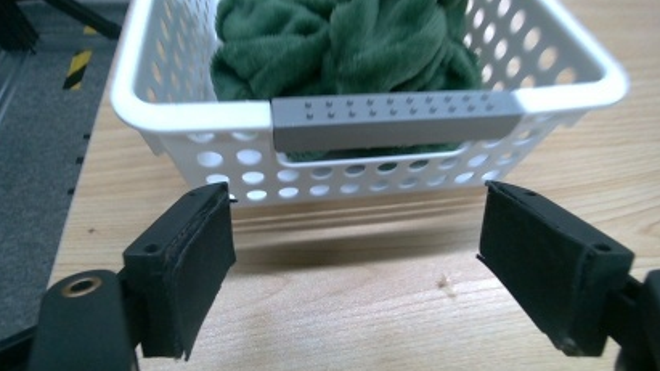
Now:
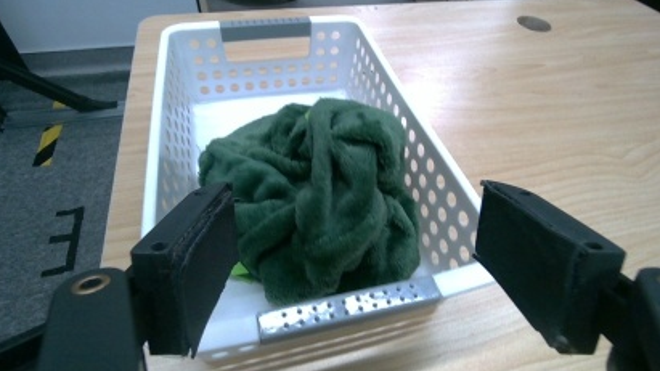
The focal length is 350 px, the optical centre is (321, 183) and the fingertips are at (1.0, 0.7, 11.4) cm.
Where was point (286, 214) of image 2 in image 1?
[318, 38]
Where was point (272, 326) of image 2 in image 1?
[292, 116]
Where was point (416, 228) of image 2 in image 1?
[478, 80]
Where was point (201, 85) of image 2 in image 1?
out of view
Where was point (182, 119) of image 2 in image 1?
out of view
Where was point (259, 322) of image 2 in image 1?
[273, 107]
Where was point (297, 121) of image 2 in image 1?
out of view
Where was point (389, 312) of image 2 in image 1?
[450, 120]
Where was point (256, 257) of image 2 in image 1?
[277, 92]
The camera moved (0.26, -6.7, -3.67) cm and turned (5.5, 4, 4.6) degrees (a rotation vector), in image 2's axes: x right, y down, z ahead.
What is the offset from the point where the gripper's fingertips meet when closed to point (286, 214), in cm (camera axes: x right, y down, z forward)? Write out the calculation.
Match in image 1: (318, 38)
Lens distortion: small
Without the rotation = (318, 38) rotated by (-5.5, -4, -4.6) degrees = (284, 77)
Disparity in y = 77 − 214 = -137 px
Pixels from centre = 77 − 183 = -106 px
Depth = (focal length × move down − pixels from centre × move ahead) ÷ disparity = (350 × (-6.7) − (-106) × (-3.67)) ÷ (-137) = (-2345 − 389.02) ÷ (-137) = -2734.02 ÷ (-137) = 20.0 cm
Right of the camera = (x − centre x) × depth ÷ focal length = (286 − 321) × 20.0 ÷ 350 = -2.0 cm
Down from the camera = (y − centre y) × depth ÷ focal length = (214 − 183) × 20.0 ÷ 350 = 1.8 cm
From the fingertips = (right, down, depth) − fingertips = (-2.0, 1.8, 20.0) − (1.0, 0.7, 11.4) = (-3.0, 1.1, 8.6) cm
Between the fingers? no
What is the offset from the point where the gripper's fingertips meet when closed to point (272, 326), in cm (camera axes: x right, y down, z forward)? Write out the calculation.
Match in image 1: (292, 116)
Lens distortion: small
Without the rotation = (292, 116) rotated by (-5.5, -4, -4.6) degrees = (264, 153)
Disparity in y = 153 − 326 = -173 px
Pixels from centre = 153 − 183 = -30 px
Depth = (focal length × move down − pixels from centre × move ahead) ÷ disparity = (350 × (-6.7) − (-30) × (-3.67)) ÷ (-173) = (-2345 − 110.1) ÷ (-173) = -2455.1 ÷ (-173) = 14.2 cm
Right of the camera = (x − centre x) × depth ÷ focal length = (272 − 321) × 14.2 ÷ 350 = -2.0 cm
Down from the camera = (y − centre y) × depth ÷ focal length = (326 − 183) × 14.2 ÷ 350 = 5.8 cm
From the fingertips = (right, down, depth) − fingertips = (-2.0, 5.8, 14.2) − (1.0, 0.7, 11.4) = (-3.0, 5.1, 2.8) cm
Between the fingers? no
